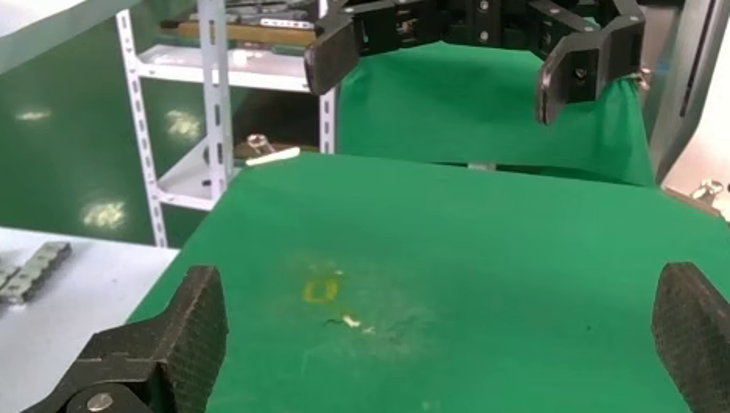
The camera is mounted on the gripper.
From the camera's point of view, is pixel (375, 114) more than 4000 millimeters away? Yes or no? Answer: No.
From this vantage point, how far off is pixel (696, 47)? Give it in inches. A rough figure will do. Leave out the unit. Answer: 79
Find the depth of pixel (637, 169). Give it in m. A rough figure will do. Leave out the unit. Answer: 1.37
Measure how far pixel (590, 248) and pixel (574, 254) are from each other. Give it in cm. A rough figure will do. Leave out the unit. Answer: 2
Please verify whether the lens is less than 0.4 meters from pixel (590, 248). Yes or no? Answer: No.
